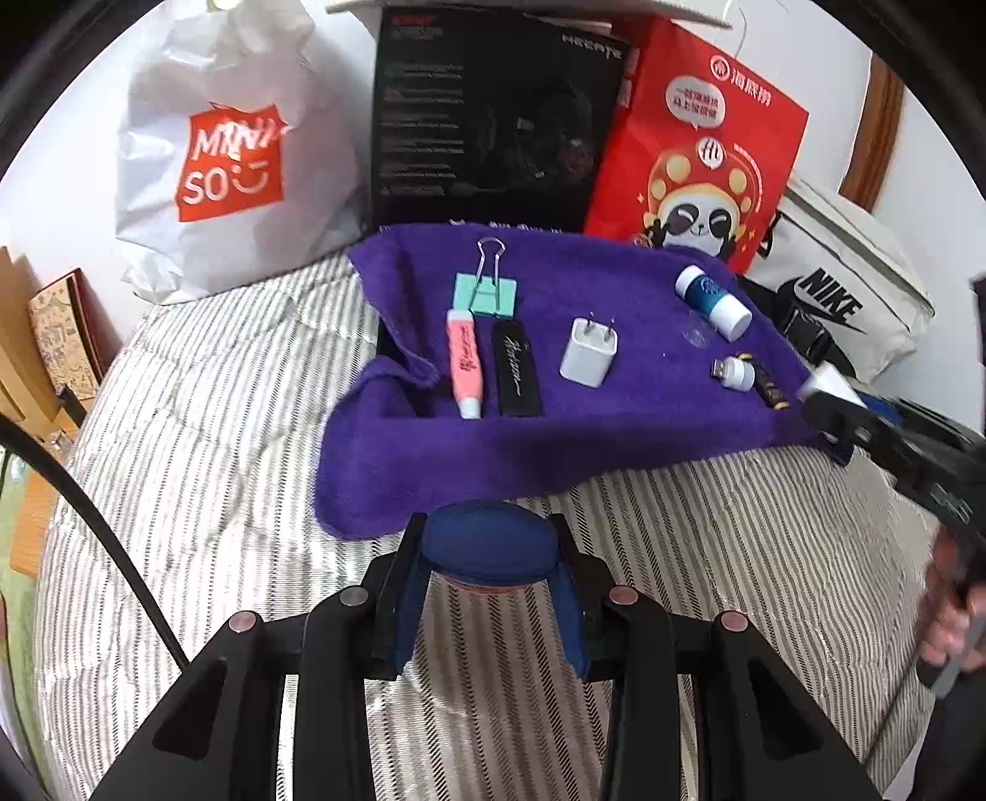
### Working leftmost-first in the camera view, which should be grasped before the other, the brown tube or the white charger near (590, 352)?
The white charger.

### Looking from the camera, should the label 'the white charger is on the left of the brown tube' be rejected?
No.

